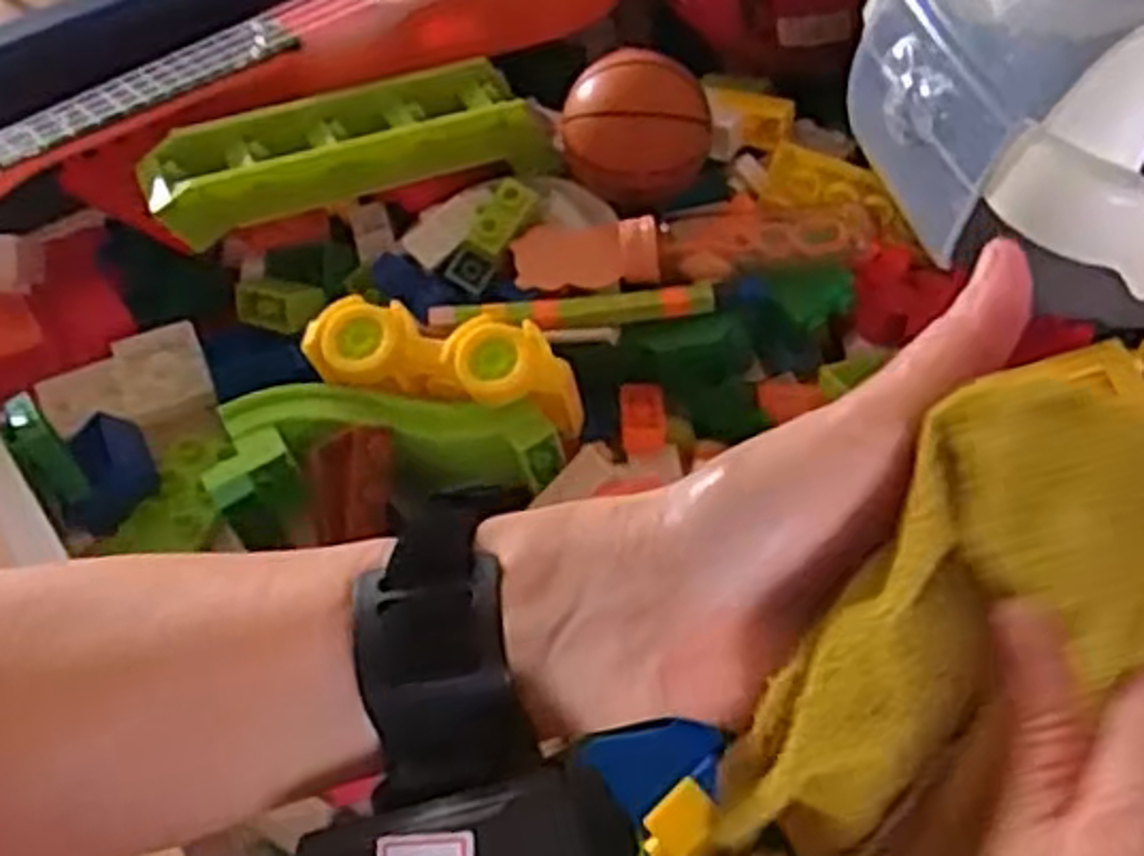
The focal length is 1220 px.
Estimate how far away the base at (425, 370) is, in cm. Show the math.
Endpoints: (306, 326), (579, 389)
True size ≈ 9.6 cm
Size in the image = sqrt((579 - 306)^2 + (389 - 326)^2) = 280 px
Distance from the camera = focal length * true size / size in the image = 1220 * 9.6 / 280 = 41.8 cm
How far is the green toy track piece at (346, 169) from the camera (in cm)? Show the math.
Endpoints: (146, 204), (546, 113)
True size ≈ 16.5 cm
Size in the image = sqrt((546 - 146)^2 + (204 - 113)^2) = 410 px
Distance from the camera = focal length * true size / size in the image = 1220 * 16.5 / 410 = 49.1 cm
